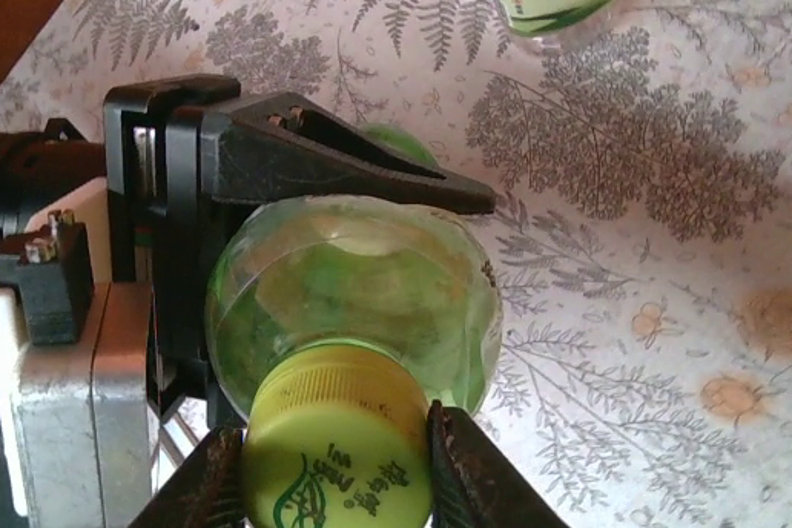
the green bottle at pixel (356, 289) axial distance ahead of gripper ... 1.2 in
